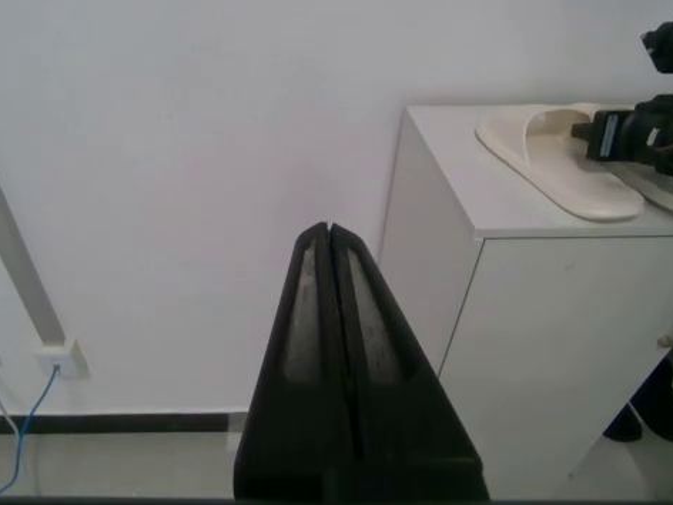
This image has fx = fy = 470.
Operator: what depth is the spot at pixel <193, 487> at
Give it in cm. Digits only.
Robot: 86
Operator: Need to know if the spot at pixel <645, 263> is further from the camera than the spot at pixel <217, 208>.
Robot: no
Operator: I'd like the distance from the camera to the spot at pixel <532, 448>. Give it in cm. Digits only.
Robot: 58
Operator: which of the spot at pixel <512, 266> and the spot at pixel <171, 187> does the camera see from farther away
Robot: spot at pixel <171, 187>
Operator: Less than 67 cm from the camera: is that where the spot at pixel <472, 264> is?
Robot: yes
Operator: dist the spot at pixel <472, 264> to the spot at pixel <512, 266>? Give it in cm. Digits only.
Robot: 3
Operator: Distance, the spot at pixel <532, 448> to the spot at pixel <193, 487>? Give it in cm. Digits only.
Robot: 61
